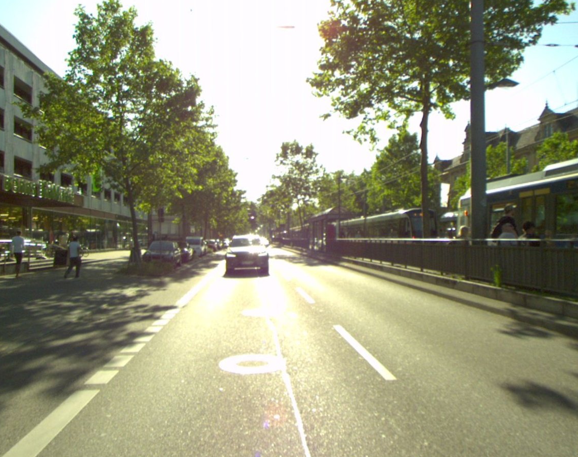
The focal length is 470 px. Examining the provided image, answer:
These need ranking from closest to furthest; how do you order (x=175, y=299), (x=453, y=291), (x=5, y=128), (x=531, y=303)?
(x=531, y=303) → (x=453, y=291) → (x=175, y=299) → (x=5, y=128)

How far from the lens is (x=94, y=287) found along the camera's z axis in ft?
50.2

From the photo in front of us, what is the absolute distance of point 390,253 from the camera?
17.0 m

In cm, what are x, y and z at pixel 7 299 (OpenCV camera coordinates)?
(-758, 192, 1203)

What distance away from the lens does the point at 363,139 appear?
64.4 ft

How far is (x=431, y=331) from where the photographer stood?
7.96 metres

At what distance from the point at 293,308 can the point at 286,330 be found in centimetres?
258

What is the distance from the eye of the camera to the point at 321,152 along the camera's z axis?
5043 cm

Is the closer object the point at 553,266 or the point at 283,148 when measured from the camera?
the point at 553,266

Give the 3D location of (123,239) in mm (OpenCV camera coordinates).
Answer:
(-19030, 1265, 52072)

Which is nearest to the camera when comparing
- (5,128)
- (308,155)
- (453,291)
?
(453,291)

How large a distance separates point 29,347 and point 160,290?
7.82 m

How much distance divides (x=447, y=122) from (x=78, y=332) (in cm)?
1613

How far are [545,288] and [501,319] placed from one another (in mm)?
882

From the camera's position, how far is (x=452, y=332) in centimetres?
785

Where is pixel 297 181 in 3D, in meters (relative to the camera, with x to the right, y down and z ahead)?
(0.71, -4.66, 47.25)

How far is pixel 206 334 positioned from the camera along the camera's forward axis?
8.03 m

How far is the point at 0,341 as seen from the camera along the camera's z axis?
7.55m

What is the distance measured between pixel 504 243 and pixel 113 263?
24.4 meters

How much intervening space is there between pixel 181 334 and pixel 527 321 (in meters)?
5.92

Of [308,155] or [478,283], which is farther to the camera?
[308,155]

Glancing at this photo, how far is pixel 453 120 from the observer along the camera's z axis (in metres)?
19.2
